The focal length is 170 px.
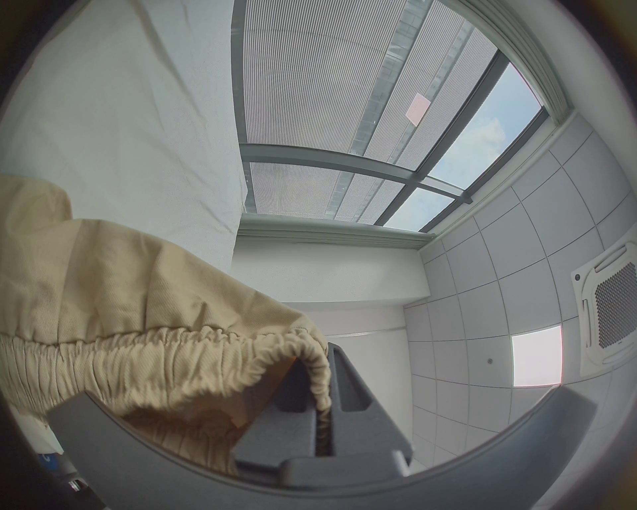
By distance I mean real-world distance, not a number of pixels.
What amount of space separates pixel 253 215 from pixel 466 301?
9.043ft

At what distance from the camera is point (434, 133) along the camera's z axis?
106.9cm

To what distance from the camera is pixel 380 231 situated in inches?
82.32

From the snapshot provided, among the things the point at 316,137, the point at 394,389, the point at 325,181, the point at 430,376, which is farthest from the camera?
the point at 394,389

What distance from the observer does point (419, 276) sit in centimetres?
244.1

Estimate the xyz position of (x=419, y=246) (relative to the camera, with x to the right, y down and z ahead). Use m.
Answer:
(1.633, -0.150, 2.538)

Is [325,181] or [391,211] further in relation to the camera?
[391,211]

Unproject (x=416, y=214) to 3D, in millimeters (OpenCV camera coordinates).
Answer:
(1323, -550, 2100)

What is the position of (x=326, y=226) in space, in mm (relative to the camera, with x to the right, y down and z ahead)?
(96, -324, 1917)

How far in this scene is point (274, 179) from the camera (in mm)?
1426

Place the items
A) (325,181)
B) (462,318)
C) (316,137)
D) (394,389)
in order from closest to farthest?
(316,137) < (325,181) < (462,318) < (394,389)

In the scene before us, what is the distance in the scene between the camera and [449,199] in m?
1.824

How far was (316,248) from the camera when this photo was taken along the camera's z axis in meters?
2.195

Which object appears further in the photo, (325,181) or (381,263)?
(381,263)

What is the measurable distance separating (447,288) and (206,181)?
282.3cm

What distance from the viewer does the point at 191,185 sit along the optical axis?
0.529 meters

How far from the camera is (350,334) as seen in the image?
2.585 meters

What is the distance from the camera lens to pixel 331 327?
100.81 inches

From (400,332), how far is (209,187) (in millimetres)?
3331

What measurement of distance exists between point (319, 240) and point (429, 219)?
1.631 m

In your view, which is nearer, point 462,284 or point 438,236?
point 462,284

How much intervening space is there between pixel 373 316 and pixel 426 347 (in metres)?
1.035

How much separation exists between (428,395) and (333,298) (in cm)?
235.4
